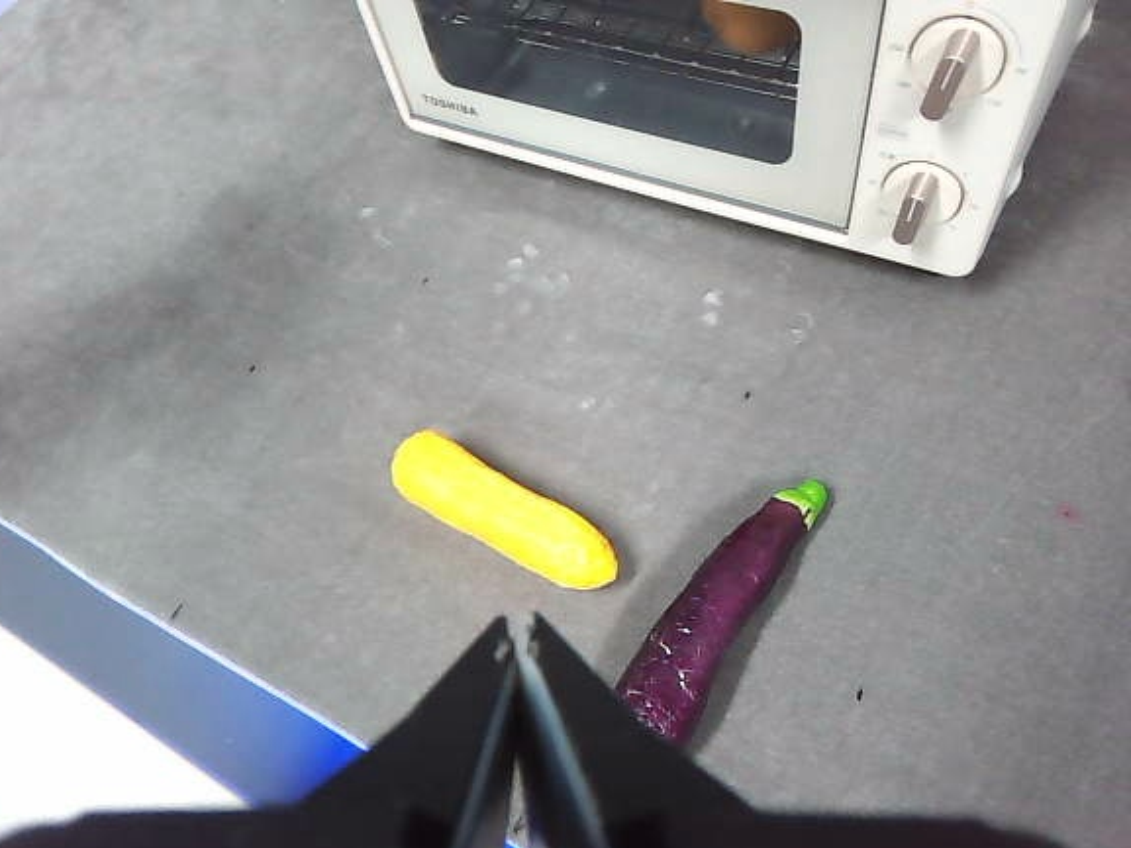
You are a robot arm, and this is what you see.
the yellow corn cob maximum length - 13.0 cm
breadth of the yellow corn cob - 3.4 cm
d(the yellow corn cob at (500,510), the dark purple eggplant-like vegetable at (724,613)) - 11.6 cm
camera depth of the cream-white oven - 43.5 cm
